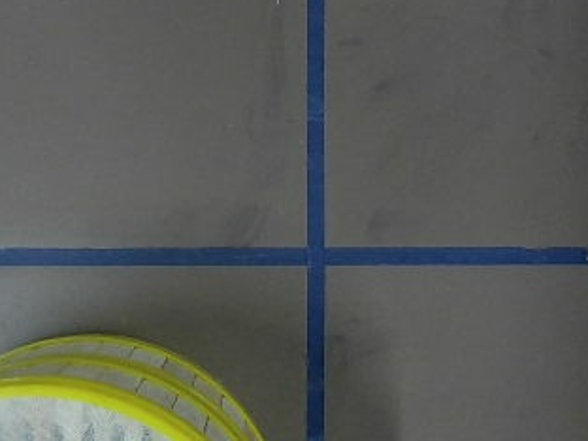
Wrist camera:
### i need the depth for the spot at pixel (x=232, y=134)
Report lengths in centimeters.
49.0

### If you measured straight from the spot at pixel (x=402, y=317) to the spot at pixel (x=581, y=127) with a ruler, what would you get? Report lengths in centimeters.
14.9

### The spot at pixel (x=323, y=294) is how far from the camera? Report lengths in centimeters.
49.5

### Checking: how far is the spot at pixel (x=581, y=127) from my camera right now? Report lengths in centimeters.
49.4

### How far does the camera sit from the spot at pixel (x=402, y=317)? Report lengths in centimeters.
49.6

### Find the distance between the spot at pixel (x=426, y=110) and the spot at pixel (x=323, y=294). Report lengths in centimeters.
12.0

### What's the 3D distance the spot at pixel (x=383, y=91) to the spot at pixel (x=36, y=83)? Report lengths in centimeters.
19.5

### For this image, is the spot at pixel (x=383, y=91) less than 70 cm away from the camera? Answer yes or no.
Yes.

